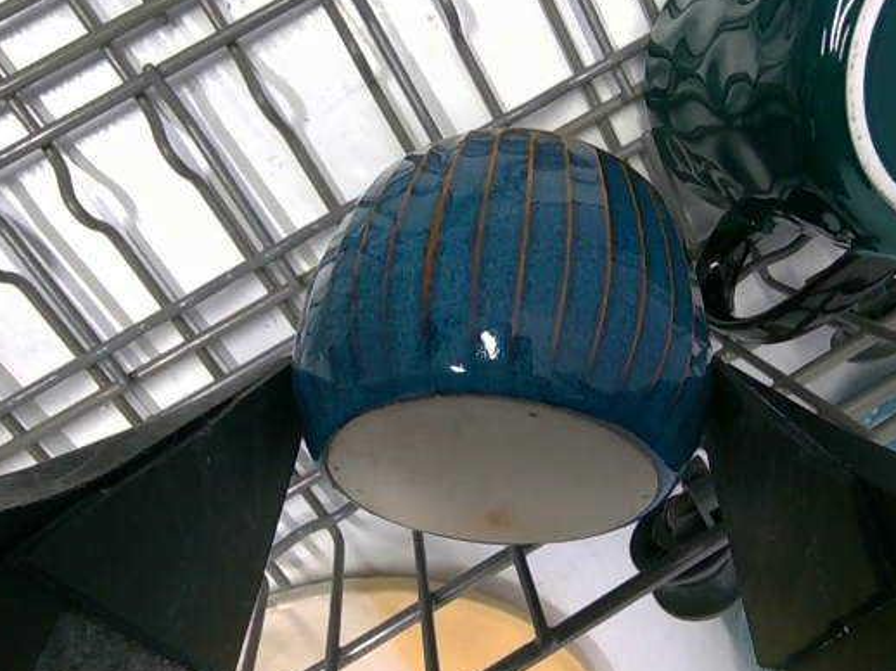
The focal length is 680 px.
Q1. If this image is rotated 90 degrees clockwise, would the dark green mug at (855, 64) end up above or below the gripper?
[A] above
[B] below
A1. B

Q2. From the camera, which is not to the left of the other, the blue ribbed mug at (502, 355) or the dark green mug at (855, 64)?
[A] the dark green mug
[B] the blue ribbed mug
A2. A

